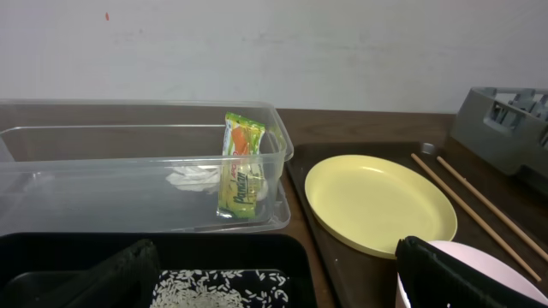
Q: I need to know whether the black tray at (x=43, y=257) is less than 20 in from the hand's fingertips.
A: yes
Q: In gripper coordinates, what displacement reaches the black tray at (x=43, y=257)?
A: 8.0 in left; 4.5 in down; 4.1 in forward
